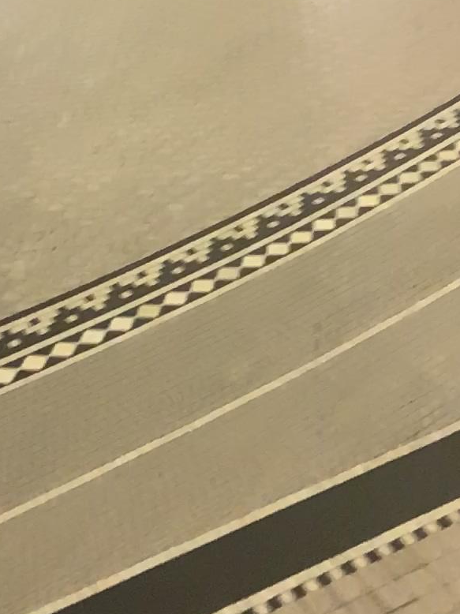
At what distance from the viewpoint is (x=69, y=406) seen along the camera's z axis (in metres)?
2.16

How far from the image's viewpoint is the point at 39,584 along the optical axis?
1.81 meters

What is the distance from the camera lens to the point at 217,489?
1.95 m

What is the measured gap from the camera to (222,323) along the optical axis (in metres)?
2.31

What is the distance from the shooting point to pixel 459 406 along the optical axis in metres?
2.05

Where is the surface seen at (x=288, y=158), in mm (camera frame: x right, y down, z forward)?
(131, -334, 2819)

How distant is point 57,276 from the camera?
2.50 metres

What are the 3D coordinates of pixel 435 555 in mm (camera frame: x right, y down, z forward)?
(283, 341, 1790)

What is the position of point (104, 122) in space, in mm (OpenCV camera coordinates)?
(-310, -457, 3083)

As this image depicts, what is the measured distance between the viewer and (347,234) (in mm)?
2516

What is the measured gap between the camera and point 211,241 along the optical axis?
2551 mm

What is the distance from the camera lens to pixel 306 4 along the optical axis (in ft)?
11.8
